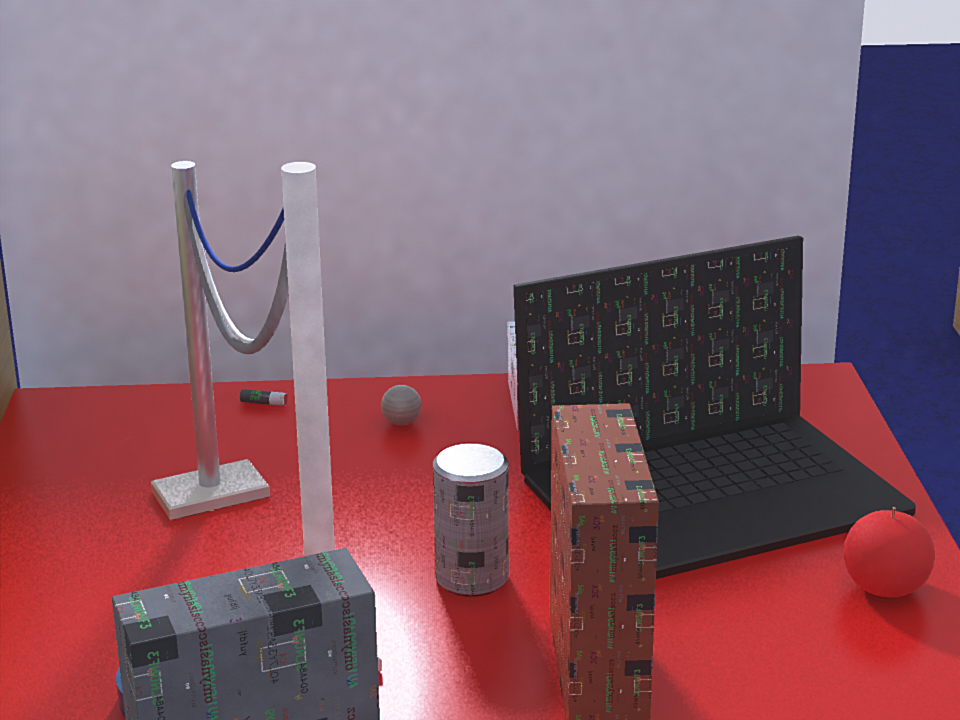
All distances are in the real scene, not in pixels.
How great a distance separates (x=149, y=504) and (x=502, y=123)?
590mm

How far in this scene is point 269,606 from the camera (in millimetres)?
1144

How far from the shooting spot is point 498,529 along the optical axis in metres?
1.527

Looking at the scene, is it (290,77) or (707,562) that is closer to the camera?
(707,562)

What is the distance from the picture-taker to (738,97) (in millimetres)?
1959

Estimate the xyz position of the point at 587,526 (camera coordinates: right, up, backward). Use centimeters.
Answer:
(7.9, -12.2, -128.6)

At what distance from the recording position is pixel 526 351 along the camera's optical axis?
66.44 inches

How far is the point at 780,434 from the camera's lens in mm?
1798

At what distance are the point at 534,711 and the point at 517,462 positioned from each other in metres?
0.417

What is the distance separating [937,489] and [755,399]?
60.49 inches

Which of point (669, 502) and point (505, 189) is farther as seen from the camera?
point (505, 189)

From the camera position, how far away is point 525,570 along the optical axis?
5.209ft

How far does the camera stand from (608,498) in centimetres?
128.5

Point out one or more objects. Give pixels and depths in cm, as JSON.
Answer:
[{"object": "ball", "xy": [401, 405], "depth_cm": 182.4}, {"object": "laptop", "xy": [696, 397], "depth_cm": 178.1}]

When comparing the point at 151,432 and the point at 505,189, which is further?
the point at 505,189

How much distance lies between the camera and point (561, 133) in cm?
196.5

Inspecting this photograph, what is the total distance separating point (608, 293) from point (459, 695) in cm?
46.4

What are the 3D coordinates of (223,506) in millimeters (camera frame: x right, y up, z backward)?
(-248, -142, -1692)
